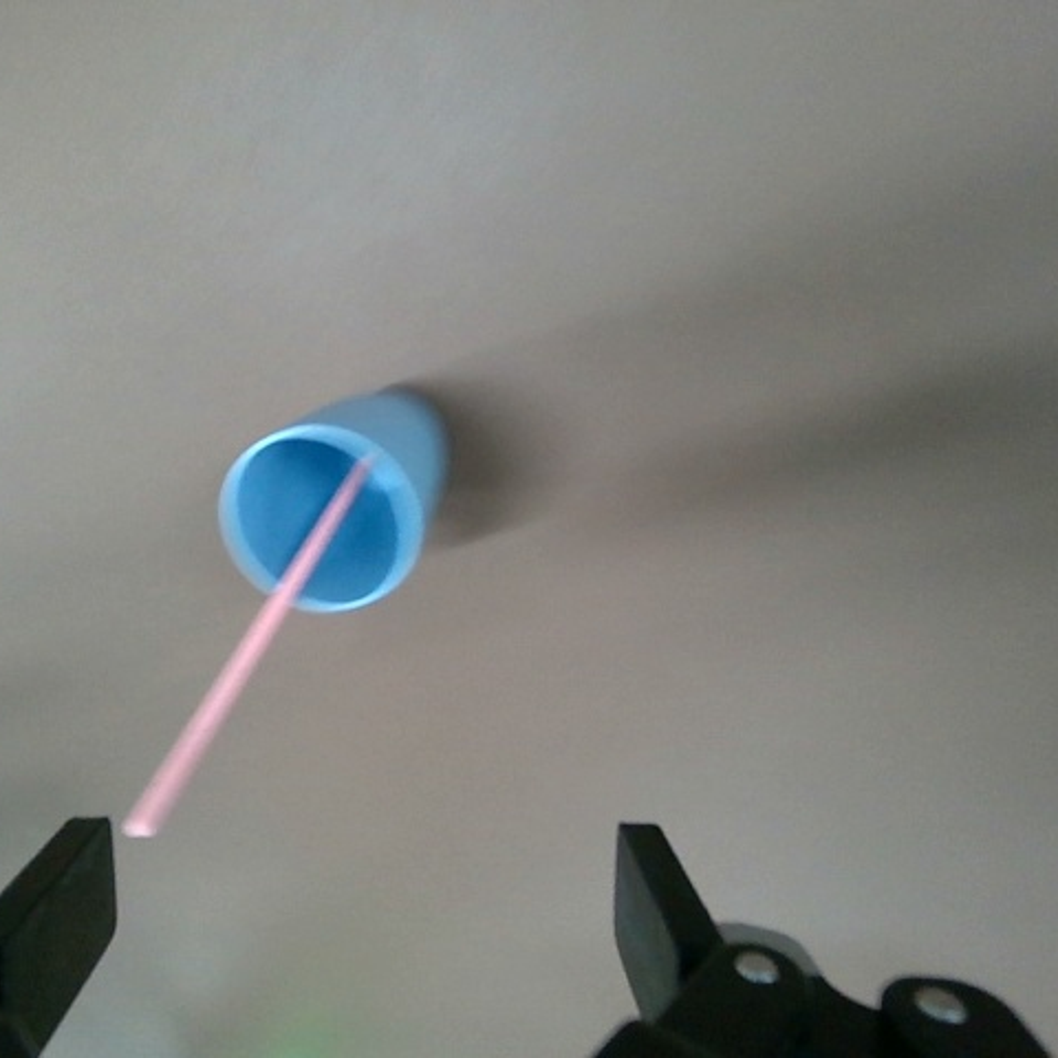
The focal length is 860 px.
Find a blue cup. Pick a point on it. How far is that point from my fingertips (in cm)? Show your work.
Where the fingertips would meet: at (374, 843), depth ~ 16.4 cm
Blue cup: at (276, 494), depth ~ 37.3 cm
Forward = object depth - fingertip depth = 37.3 - 16.4 = 20.9 cm
Right of the fingertips ~ -5.7 cm
Down from the fingertips ~ -7.6 cm
Distance = sqrt(forward**2 + right**2 + down**2) = sqrt(20.9**2 + (-5.7)**2 + (-7.6)**2) = 23.0 cm
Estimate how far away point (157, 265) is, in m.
0.422
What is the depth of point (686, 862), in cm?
49.0
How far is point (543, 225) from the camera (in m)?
0.375
